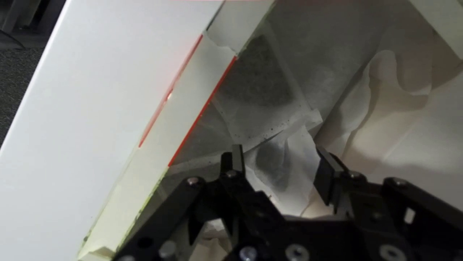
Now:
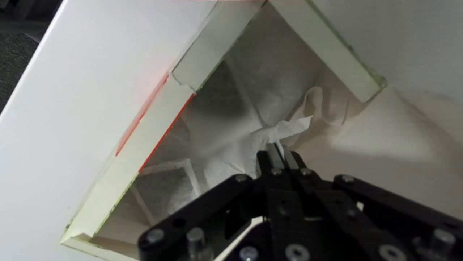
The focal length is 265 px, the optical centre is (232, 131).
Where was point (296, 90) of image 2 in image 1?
[353, 61]
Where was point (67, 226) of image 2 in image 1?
[85, 238]
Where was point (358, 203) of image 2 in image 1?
on the gripper
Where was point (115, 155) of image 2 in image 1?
[139, 146]
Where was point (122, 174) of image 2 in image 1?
[148, 170]
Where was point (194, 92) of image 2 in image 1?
[236, 56]
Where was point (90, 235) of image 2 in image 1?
[112, 248]
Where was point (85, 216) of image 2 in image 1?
[105, 225]
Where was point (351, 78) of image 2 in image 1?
[447, 24]
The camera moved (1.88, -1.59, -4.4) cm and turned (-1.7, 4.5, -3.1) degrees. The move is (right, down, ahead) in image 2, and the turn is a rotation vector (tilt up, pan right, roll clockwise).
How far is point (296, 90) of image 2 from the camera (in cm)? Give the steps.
In image 1: (353, 61)
Lens distortion: small
Without the rotation = (353, 61) rotated by (1.7, -4.5, 3.1) degrees = (333, 61)
Disparity in x = 333 - 296 = 37 px
Pixels from centre = 333 - 232 = 101 px
Depth = (focal length * move right - pixels from centre * move ahead) / disparity = (265 * 1.88 - 101 * (-4.4)) / 37 = (498.2 - (-444.4)) / 37 = 942.6 / 37 = 25.5 cm
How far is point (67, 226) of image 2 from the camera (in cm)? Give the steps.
In image 1: (85, 238)
Lens distortion: small
Without the rotation = (85, 238) rotated by (1.7, -4.5, 3.1) degrees = (53, 225)
Disparity in x = 53 - 67 = -14 px
Pixels from centre = 53 - 232 = -179 px
Depth = (focal length * move right - pixels from centre * move ahead) / disparity = (265 * 1.88 - (-179) * (-4.4)) / (-14) = (498.2 - 787.6) / (-14) = -289.4 / (-14) = 20.7 cm
